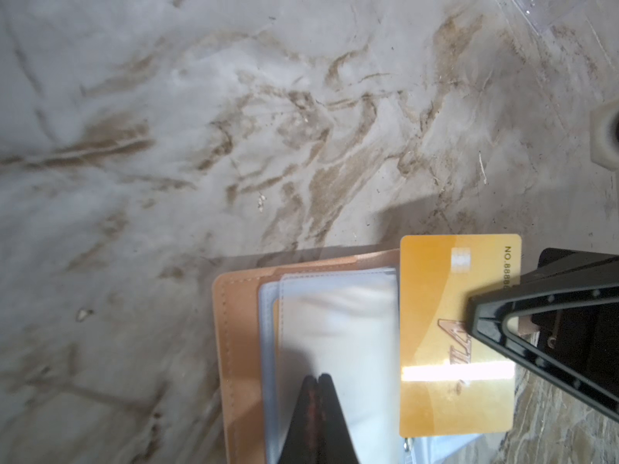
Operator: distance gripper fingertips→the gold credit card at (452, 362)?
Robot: 2.5 inches
